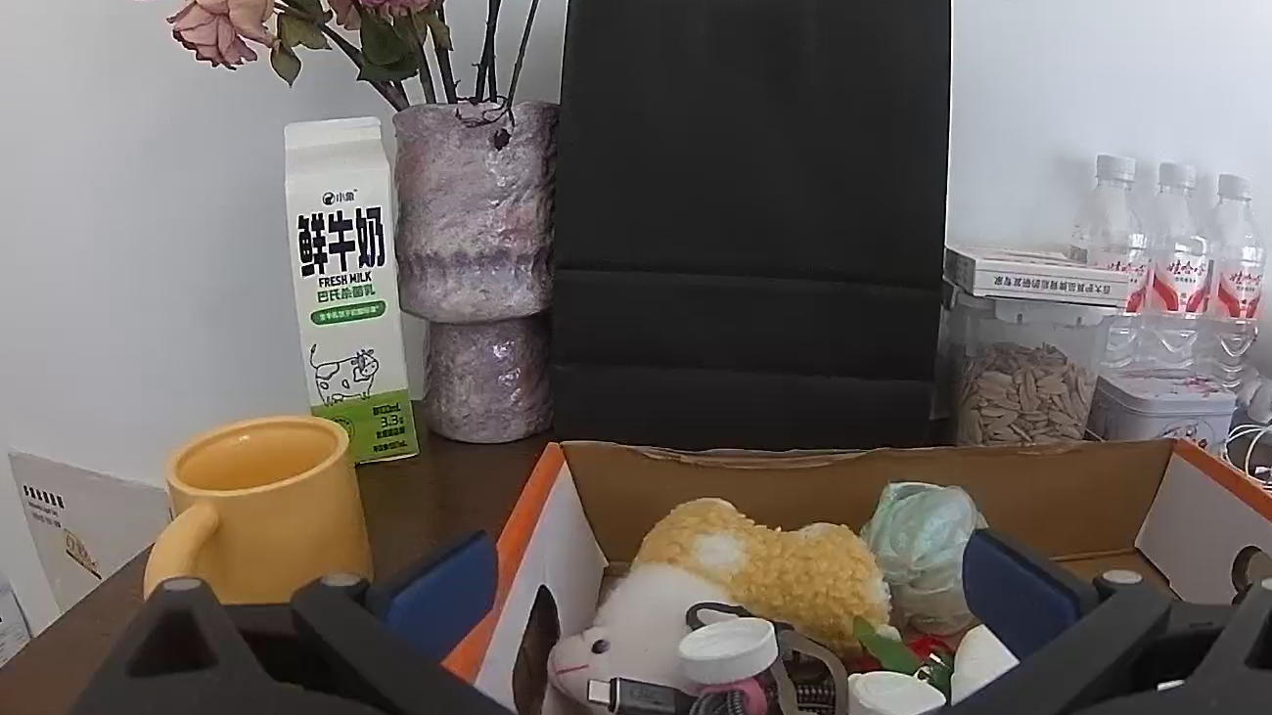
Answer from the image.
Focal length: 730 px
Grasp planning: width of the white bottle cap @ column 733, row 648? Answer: 29 millimetres
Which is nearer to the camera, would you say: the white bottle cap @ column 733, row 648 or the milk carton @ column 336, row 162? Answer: The white bottle cap
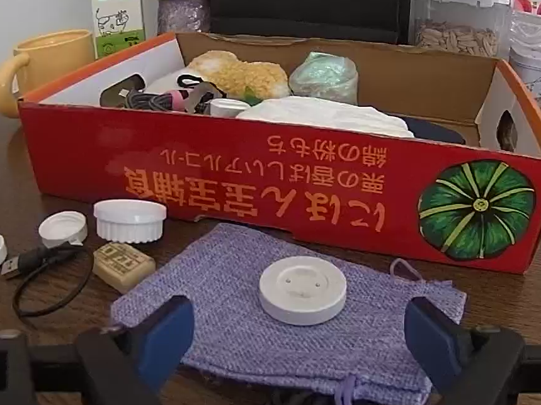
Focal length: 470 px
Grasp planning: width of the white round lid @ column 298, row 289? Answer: 39 millimetres
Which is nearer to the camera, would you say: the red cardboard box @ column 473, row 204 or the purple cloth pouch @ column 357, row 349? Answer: The purple cloth pouch
